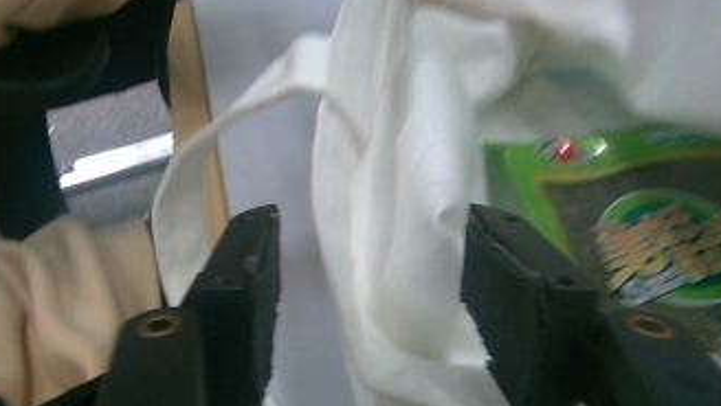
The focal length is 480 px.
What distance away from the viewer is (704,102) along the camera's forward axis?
196mm

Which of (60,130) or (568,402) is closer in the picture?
(568,402)

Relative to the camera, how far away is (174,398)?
0.05 m

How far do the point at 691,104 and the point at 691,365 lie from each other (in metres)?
0.18

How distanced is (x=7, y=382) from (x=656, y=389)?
292 millimetres

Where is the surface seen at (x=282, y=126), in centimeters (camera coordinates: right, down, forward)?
(-4.7, -4.6, 28.6)

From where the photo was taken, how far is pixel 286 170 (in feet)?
0.86

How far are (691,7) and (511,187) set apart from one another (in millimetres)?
94

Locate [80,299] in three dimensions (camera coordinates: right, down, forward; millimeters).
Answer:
(-179, 62, 291)

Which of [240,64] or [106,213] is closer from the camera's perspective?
[240,64]

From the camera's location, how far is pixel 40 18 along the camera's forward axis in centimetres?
31.3

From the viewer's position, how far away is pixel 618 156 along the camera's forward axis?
0.698 feet

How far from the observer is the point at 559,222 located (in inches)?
7.69

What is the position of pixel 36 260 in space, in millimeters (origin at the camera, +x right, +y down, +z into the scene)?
(-218, 38, 305)

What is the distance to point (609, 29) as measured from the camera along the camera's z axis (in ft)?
0.68

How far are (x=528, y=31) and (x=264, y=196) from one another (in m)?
0.15

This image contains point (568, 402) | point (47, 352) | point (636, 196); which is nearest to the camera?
point (568, 402)

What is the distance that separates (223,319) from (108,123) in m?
1.47

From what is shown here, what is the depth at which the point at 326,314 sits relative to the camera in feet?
0.67

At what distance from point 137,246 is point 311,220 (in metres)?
0.18

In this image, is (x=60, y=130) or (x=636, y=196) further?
(x=60, y=130)

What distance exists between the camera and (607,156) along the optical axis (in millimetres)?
213

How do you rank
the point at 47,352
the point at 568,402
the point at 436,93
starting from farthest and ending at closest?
the point at 47,352 → the point at 436,93 → the point at 568,402
